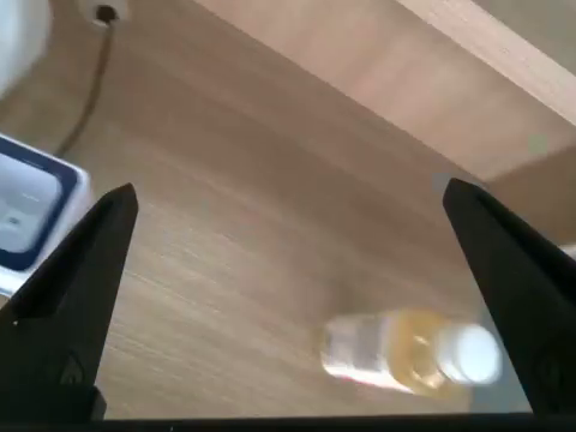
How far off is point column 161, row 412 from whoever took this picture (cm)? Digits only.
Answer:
32.7
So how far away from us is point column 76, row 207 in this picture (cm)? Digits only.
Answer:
32.9
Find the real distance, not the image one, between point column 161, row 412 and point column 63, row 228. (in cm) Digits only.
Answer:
17.7
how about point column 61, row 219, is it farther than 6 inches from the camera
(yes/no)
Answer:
yes
